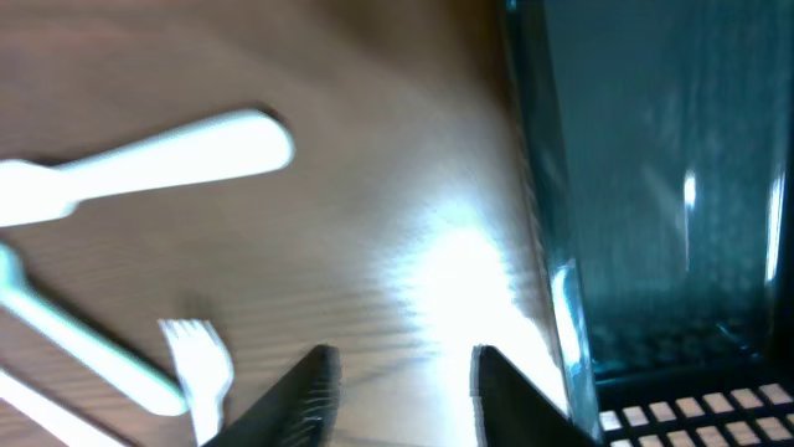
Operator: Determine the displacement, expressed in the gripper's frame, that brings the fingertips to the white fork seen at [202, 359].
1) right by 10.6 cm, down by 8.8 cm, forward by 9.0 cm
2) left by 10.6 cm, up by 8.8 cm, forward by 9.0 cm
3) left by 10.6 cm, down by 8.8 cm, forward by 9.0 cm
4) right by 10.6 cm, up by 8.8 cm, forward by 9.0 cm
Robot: 3
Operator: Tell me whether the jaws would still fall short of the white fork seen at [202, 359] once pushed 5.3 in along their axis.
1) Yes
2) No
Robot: 2
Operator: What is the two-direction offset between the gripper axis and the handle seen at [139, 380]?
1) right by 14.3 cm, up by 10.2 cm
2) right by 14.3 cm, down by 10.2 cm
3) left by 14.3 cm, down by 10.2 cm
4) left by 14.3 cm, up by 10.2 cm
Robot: 3
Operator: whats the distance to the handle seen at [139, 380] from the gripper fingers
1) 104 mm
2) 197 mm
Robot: 2
